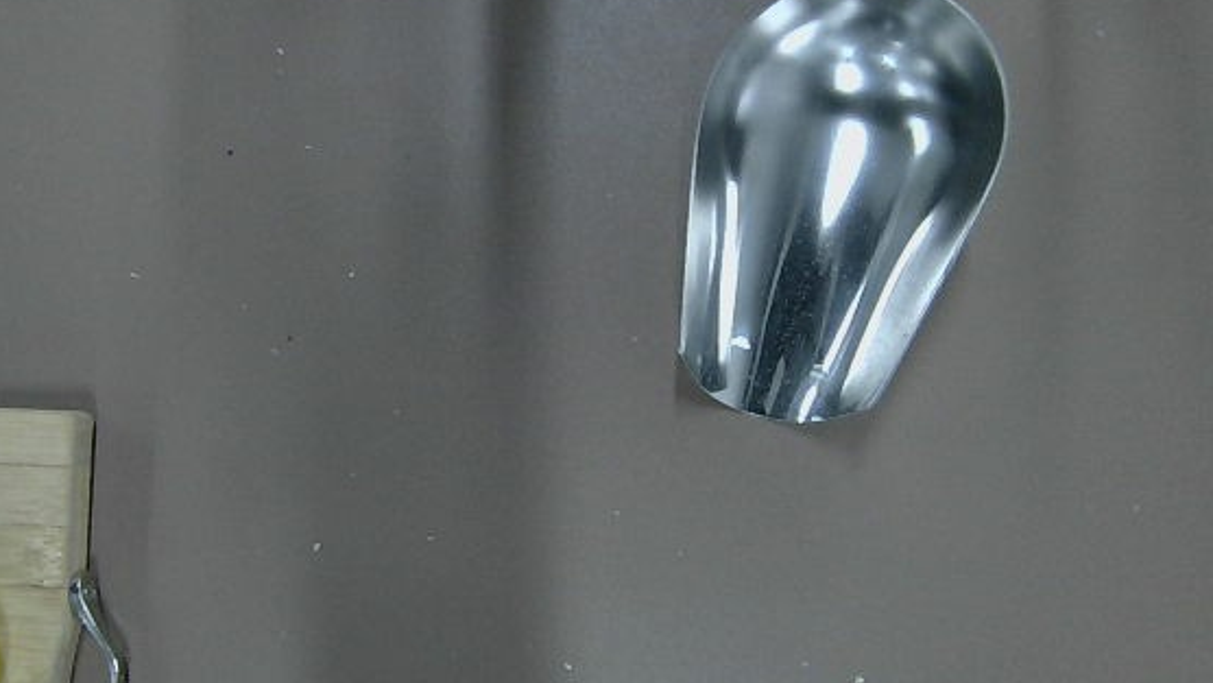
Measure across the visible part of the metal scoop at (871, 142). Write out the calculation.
Physical size ≈ 9.5 cm
Edge pixels: (701, 114), (996, 163)
Apparent size = √((996 - 701)² + (163 - 114)²) = 299 px
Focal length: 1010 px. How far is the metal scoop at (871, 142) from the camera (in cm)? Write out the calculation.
Depth = focal length · physical size / apparent size = 1010 · 9.5 / 299 = 32.1 cm
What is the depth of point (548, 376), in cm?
37.2
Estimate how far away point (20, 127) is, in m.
0.40
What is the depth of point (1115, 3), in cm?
35.9
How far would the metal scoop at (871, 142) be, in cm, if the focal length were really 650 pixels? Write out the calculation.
Depth = focal length · physical size / apparent size = 650 · 9.5 / 299 = 20.7 cm
